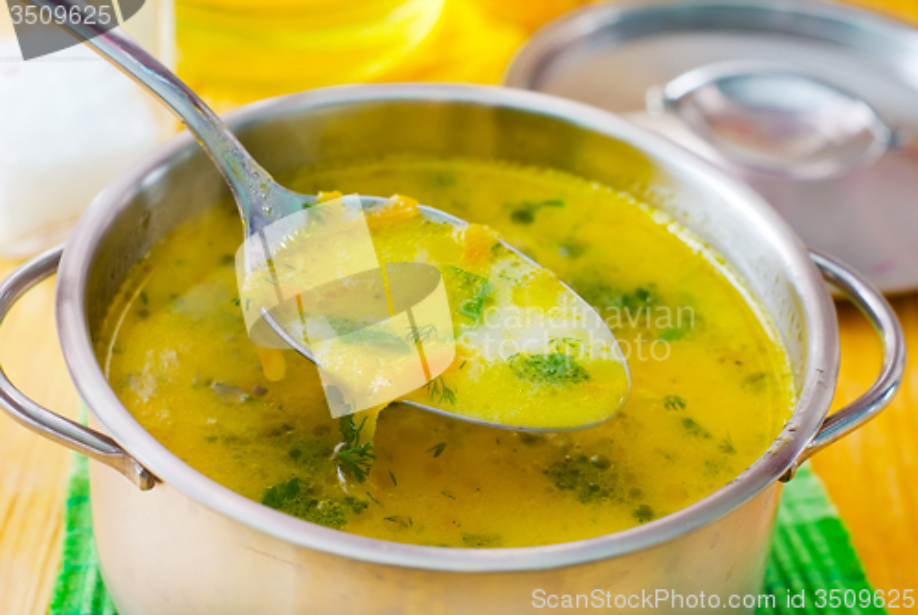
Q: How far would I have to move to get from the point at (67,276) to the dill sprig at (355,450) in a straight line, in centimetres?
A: Looks like 6.8 cm.
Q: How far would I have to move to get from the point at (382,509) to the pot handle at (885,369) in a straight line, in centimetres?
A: Looks like 10.5 cm.
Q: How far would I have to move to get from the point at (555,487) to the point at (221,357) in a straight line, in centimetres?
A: Looks like 8.1 cm.
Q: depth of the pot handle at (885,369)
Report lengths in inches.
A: Somewhere near 11.5 in.
